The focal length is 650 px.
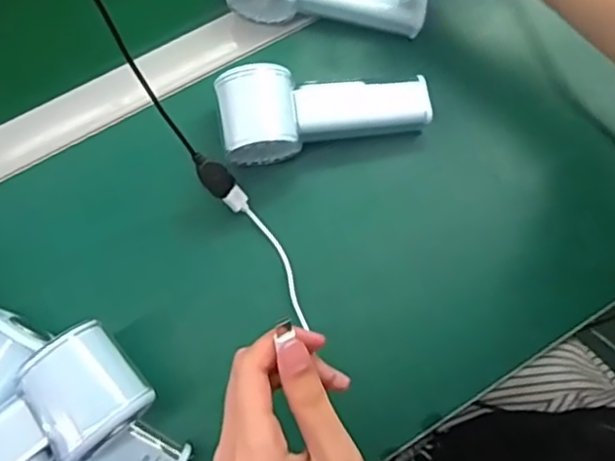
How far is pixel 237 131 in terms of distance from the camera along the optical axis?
17.25 inches

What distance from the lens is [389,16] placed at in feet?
1.587

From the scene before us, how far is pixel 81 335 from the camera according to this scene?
380mm

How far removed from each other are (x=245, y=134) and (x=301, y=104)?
50mm

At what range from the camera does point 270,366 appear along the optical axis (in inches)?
12.36

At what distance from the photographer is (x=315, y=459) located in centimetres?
30.9

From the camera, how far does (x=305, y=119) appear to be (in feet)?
1.489

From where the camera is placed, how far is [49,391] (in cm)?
36.9

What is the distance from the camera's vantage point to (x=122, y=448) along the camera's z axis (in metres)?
0.417

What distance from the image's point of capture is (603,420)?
56.8cm

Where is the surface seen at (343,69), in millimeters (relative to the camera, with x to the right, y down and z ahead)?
(28, -130, 506)

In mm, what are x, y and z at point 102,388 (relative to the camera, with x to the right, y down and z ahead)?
(-112, 82, 372)

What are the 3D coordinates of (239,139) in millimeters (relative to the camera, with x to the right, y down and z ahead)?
(-47, -64, 438)
